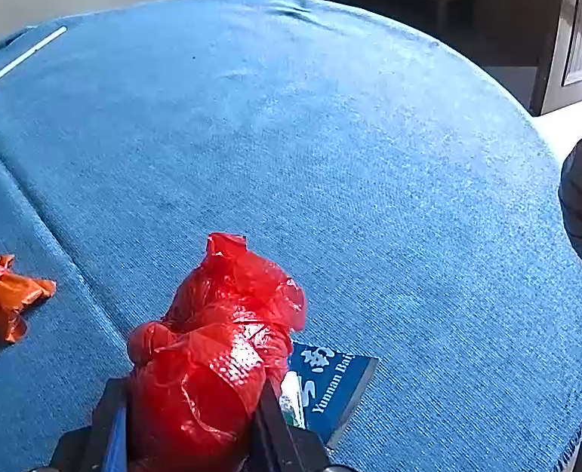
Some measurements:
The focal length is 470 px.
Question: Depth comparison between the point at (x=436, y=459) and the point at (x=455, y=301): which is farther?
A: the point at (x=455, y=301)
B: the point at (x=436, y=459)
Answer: A

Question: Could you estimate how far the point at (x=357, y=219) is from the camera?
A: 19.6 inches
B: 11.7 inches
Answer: B

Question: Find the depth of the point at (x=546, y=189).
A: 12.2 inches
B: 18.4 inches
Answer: A

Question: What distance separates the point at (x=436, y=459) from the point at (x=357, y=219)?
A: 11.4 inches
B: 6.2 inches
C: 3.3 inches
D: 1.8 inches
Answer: B

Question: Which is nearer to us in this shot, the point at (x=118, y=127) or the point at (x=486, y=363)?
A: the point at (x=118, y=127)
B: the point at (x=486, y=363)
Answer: B

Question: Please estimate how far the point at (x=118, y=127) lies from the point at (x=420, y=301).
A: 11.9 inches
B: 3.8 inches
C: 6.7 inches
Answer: A

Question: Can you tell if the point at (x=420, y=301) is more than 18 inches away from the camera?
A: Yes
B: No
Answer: B

